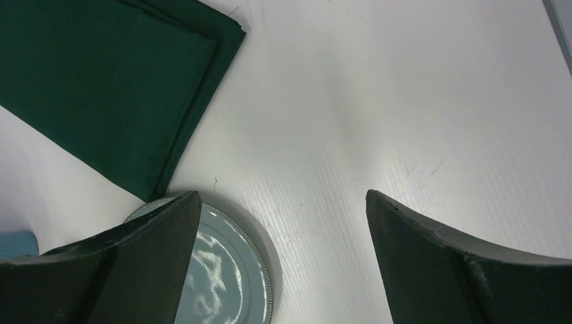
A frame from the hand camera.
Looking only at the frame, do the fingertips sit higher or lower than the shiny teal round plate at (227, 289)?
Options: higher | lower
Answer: higher
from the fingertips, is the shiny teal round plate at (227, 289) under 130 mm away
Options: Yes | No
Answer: No
